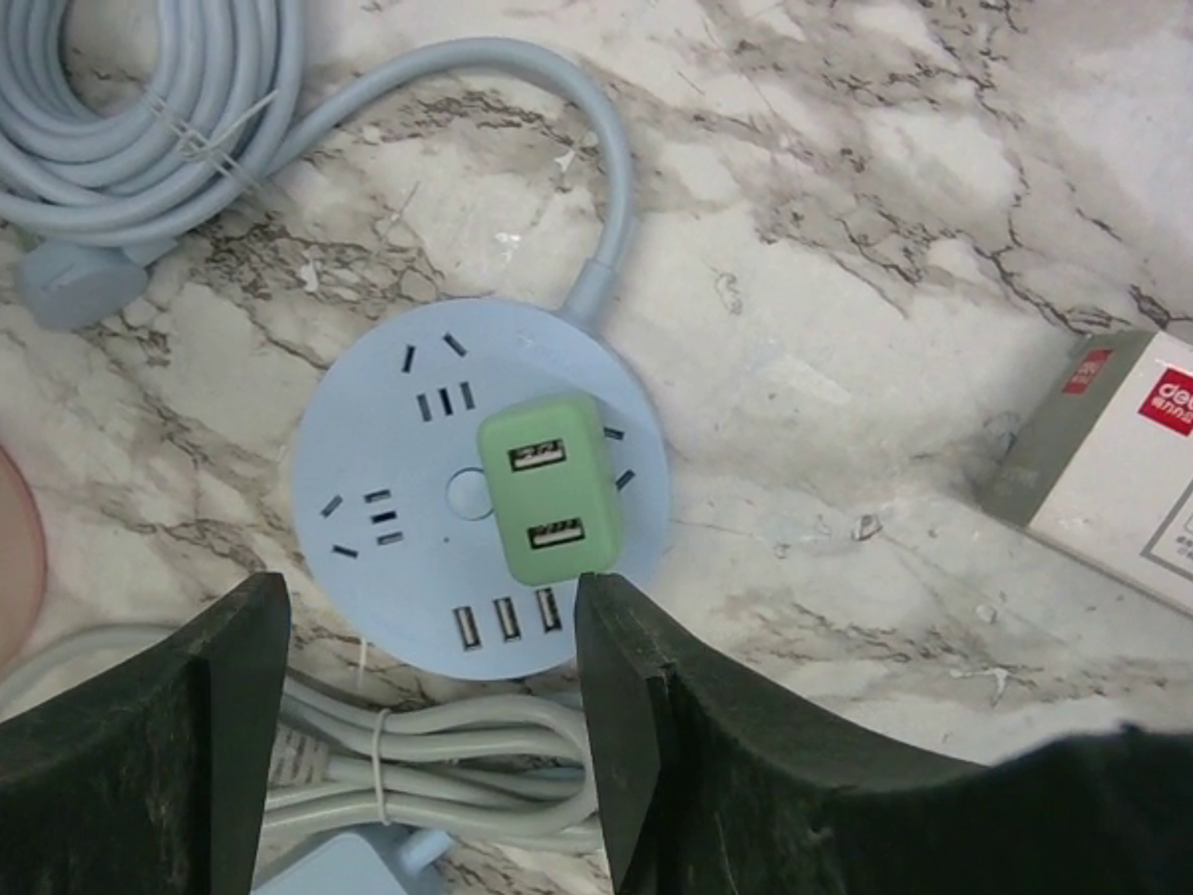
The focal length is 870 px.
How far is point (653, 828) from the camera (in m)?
0.094
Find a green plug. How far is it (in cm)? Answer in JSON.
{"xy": [539, 438], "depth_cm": 19.0}
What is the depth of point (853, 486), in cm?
25.0
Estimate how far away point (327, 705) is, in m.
0.272
